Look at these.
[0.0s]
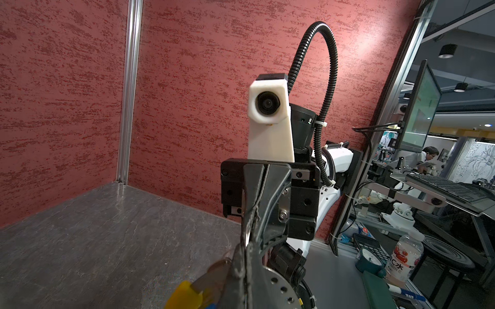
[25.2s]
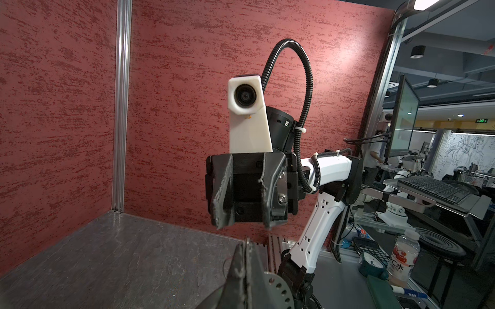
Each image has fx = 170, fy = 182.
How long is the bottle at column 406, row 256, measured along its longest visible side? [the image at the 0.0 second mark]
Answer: 20.0 centimetres
